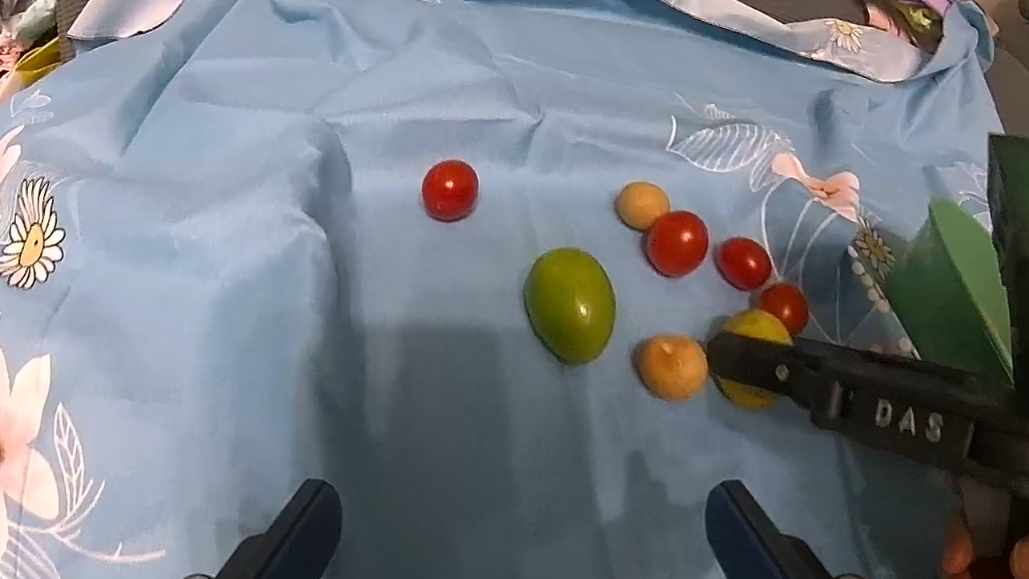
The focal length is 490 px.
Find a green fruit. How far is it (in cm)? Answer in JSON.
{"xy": [569, 300], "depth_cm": 17.7}
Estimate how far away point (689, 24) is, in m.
0.46
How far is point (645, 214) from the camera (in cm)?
23.2
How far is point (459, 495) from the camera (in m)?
0.16
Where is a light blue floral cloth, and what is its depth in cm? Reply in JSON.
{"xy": [178, 293], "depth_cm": 15.7}
